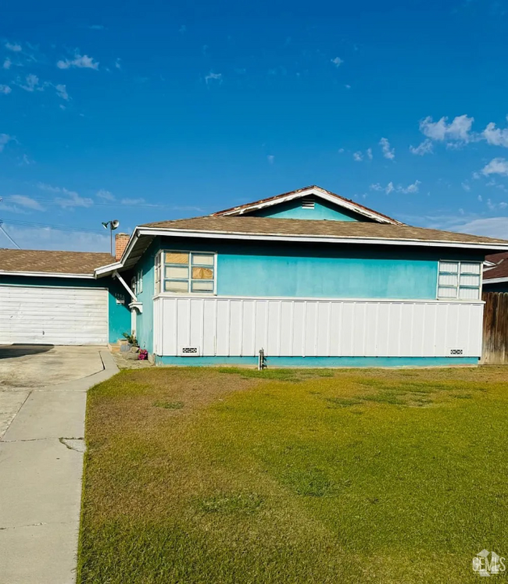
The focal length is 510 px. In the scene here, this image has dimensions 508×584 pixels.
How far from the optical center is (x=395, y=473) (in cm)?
456

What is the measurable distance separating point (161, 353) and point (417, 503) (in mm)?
8739

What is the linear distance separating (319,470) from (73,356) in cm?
1169

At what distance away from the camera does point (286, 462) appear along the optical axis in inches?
191

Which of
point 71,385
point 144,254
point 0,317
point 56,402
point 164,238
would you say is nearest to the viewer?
point 56,402

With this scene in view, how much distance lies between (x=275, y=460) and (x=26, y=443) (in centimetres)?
277

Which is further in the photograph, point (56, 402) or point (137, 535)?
point (56, 402)

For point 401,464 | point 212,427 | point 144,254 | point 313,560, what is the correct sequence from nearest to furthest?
point 313,560 → point 401,464 → point 212,427 → point 144,254

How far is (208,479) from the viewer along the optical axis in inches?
172

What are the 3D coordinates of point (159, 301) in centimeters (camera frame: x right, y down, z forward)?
(-223, 23, 1198)

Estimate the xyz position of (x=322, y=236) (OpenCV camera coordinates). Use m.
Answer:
(1.65, -1.33, 12.20)

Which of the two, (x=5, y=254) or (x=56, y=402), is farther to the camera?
(x=5, y=254)

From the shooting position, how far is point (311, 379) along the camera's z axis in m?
10.5

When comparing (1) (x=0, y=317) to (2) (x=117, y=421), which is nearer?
(2) (x=117, y=421)

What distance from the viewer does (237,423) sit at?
6391 mm

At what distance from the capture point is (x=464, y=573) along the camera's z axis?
116 inches

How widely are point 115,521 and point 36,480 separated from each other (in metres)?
1.26

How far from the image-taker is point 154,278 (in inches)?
529

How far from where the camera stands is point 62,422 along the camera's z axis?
21.1 ft

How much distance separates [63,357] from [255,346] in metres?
5.71

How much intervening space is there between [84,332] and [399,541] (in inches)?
705

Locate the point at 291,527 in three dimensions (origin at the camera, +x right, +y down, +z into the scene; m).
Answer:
(0.26, 1.63, 3.50)

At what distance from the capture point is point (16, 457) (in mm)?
5012
